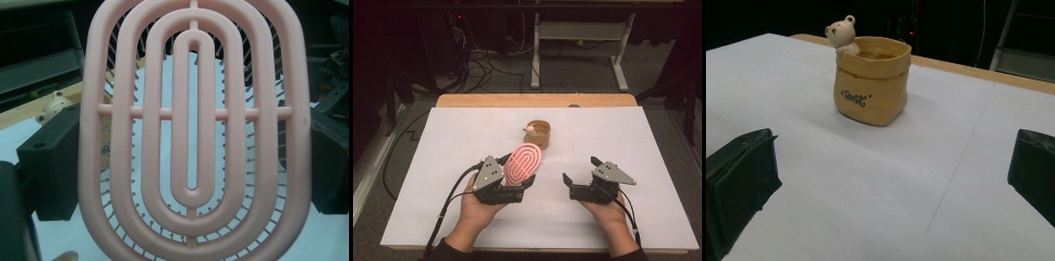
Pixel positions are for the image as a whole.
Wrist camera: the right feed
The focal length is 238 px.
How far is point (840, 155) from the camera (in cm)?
22.6
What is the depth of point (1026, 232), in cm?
16.3
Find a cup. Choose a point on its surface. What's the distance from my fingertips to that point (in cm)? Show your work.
Where the fingertips would meet: pixel (890, 144), depth ≈ 11.2 cm
Cup: pixel (873, 81), depth ≈ 22.8 cm
Forward = object depth − fingertip depth = 22.8 − 11.2 = 11.6 cm
Right of the fingertips ≈ -0.8 cm
Down from the fingertips ≈ -5.3 cm
Distance = √(forward² + right² + down²) = √(11.6² + (-0.8)² + (-5.3)²) = 12.8 cm
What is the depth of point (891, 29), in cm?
184.7
